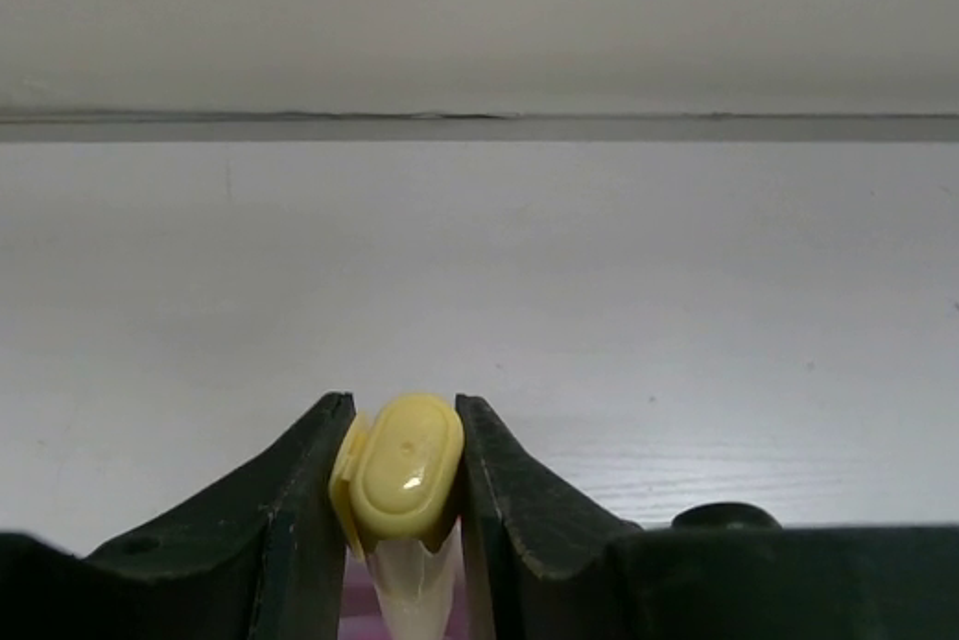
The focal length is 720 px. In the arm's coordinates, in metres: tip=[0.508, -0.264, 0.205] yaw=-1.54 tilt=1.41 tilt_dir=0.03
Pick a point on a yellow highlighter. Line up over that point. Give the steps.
Yellow highlighter: pixel (402, 485)
Spot straight below the gripper: (397, 578)
Gap right in the image ≈ -0.001 m
Gap up in the image ≈ -0.026 m (measured in the arm's xy plane; from this camera angle, the point appears above the landing spot)
Image right, in the arm's axes = (cos(yaw), sin(yaw)) = (cos(-1.54), sin(-1.54)) = (0.031, -1.000)
Image up, in the arm's axes = (-sin(yaw), cos(yaw)) = (1.000, 0.031)
Move = gap right × image right + gap up × image up = -0.001 × (0.031, -1.000) + (-0.026) × (1.000, 0.031) = (-0.026, 0.000) m
Target = tip + move = (0.508, -0.264) + (-0.026, 0.000) = (0.482, -0.264) m
Distance to move = √((-0.026)² + 0.000²) = 0.026 m
Lined up to begin with (within 0.02 m)? 0.026 ≥ 0.02, so no
